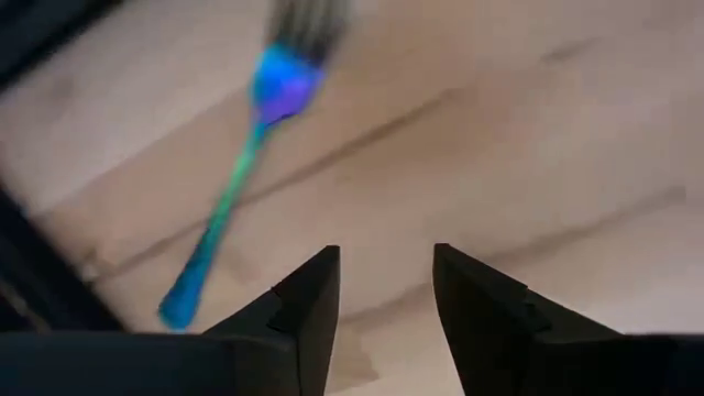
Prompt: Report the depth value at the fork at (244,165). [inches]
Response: 6.7

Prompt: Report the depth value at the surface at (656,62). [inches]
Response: 5.4

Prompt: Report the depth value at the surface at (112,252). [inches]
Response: 7.7

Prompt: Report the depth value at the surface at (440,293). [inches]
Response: 3.9

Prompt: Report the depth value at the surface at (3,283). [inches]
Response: 7.6

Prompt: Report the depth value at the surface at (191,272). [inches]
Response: 7.7

